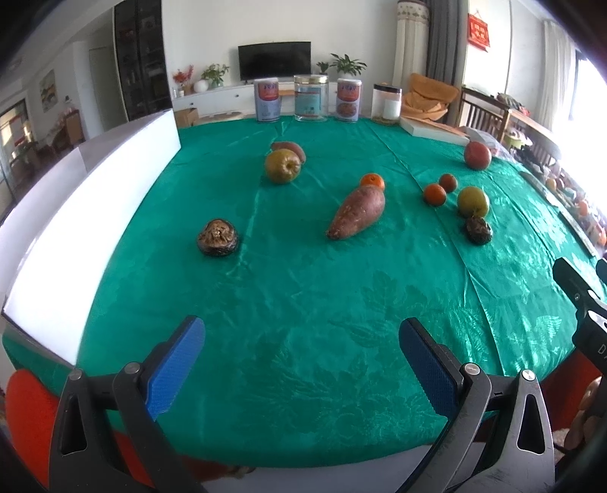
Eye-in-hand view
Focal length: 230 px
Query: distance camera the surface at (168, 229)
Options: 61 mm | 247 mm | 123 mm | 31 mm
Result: 247 mm
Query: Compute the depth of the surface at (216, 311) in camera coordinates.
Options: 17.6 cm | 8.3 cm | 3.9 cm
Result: 17.6 cm
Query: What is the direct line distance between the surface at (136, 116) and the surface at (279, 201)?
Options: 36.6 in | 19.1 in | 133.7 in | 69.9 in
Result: 133.7 in
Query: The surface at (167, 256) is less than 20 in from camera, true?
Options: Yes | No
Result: Yes
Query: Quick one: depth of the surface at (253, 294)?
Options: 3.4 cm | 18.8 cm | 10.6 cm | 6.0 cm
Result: 18.8 cm
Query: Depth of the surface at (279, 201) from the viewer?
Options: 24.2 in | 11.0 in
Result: 11.0 in
